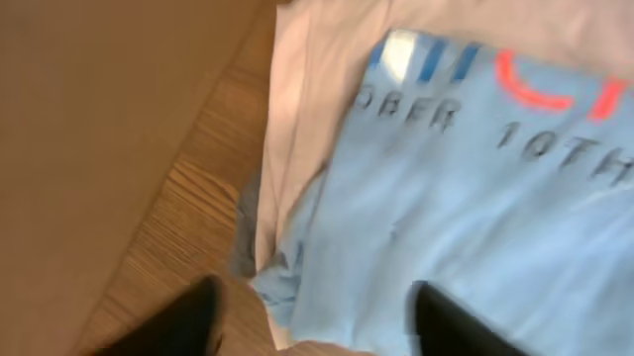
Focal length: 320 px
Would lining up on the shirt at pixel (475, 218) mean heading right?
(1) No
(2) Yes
2
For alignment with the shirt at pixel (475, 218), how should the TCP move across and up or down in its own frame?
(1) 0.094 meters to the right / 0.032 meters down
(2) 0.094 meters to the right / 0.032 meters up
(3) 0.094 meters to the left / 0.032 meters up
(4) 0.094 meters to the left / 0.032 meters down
1
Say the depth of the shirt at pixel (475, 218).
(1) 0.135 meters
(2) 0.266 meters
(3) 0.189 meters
3
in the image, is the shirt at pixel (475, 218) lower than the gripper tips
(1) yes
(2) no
2
